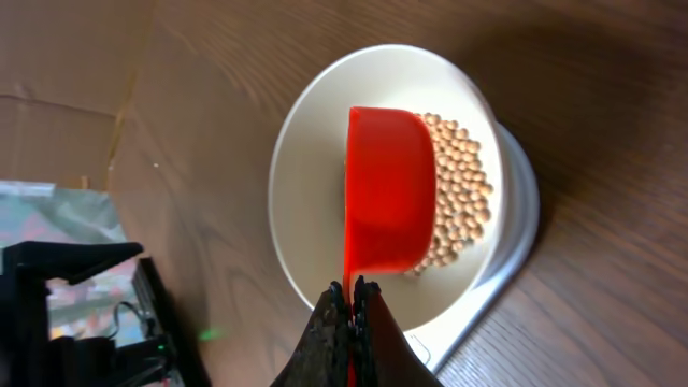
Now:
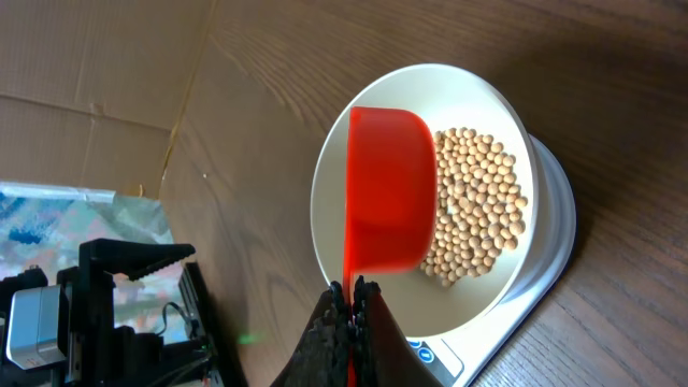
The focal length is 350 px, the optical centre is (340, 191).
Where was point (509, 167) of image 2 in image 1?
[473, 153]
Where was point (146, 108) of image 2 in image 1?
[86, 91]
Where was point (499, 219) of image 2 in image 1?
[464, 208]
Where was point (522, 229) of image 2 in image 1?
[488, 217]
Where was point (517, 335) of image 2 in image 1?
[482, 322]
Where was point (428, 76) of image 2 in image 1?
[392, 58]
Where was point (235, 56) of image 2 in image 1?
[185, 35]
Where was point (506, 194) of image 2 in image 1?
[471, 181]
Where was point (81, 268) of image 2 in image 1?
[5, 276]
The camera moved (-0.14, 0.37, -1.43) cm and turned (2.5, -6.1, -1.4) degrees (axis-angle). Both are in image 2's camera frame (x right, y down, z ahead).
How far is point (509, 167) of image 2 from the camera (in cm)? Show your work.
Match in image 1: (473, 153)
Lens distortion: small
With the camera's turn undone = (473, 153) rotated by (-2.5, 6.1, 1.4) degrees = (518, 171)
Disparity in x = 518 - 509 = 9 px, too small to triangulate
Depth by eye ≈ 22.6 cm
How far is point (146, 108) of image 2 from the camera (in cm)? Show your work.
Match in image 1: (86, 91)
Lens distortion: small
With the camera's turn undone = (86, 91) rotated by (-2.5, 6.1, 1.4) degrees = (143, 108)
Disparity in x = 143 - 146 = -3 px, too small to triangulate
Depth by eye ≈ 83.9 cm
